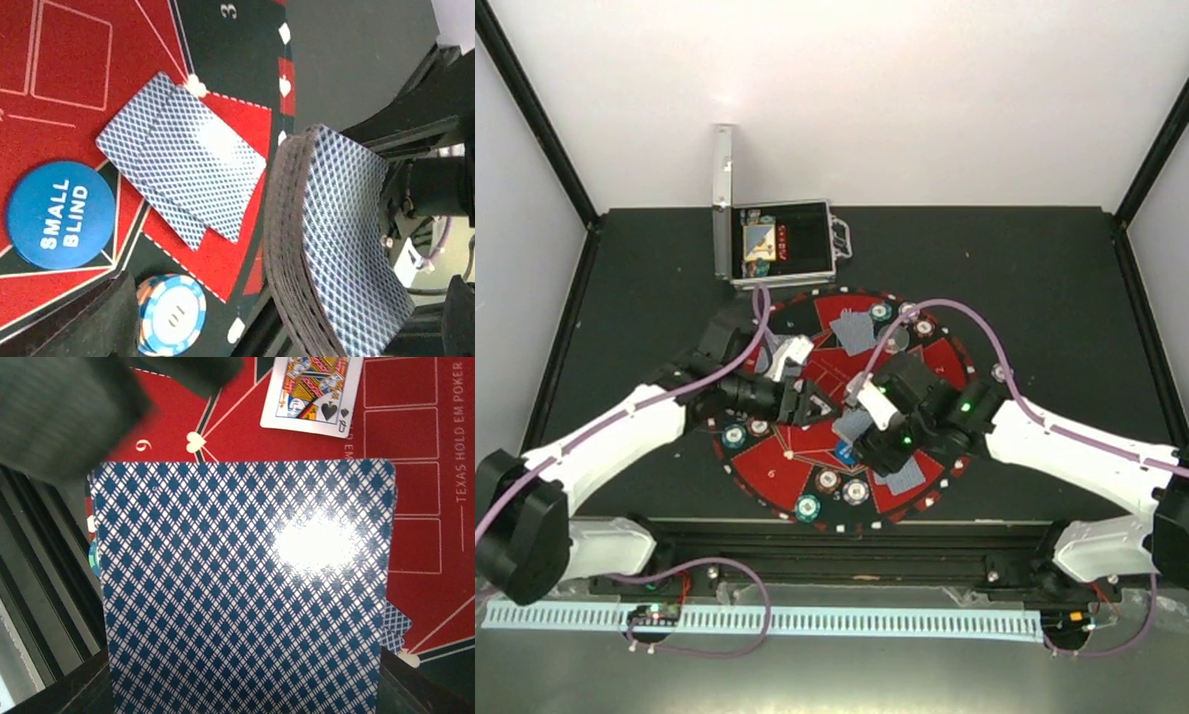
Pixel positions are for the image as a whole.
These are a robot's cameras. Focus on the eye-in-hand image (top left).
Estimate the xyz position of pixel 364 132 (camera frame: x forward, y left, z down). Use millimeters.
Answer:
(149, -43, -15)

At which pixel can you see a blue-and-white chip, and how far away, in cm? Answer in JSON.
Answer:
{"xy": [173, 312], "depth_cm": 24.2}

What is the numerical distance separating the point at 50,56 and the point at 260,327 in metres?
0.22

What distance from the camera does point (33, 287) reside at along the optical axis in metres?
0.21

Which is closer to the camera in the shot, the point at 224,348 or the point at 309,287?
the point at 309,287

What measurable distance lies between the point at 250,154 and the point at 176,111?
0.208 feet

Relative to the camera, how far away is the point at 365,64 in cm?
43.1

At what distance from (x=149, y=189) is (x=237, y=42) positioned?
0.397 feet

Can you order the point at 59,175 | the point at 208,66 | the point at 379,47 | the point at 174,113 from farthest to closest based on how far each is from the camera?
the point at 379,47, the point at 208,66, the point at 174,113, the point at 59,175

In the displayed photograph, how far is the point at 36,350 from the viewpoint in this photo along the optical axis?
67mm

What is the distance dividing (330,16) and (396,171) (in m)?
0.17

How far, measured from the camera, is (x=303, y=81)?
35.5 centimetres

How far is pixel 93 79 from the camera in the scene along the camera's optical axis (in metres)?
0.23

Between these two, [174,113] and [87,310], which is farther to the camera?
[174,113]

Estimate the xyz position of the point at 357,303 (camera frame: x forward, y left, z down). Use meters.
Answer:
(0.118, -0.031, 0.033)

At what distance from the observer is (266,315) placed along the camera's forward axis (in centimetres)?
32.7

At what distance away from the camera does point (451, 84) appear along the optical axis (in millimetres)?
133

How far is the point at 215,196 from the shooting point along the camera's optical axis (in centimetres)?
27.9
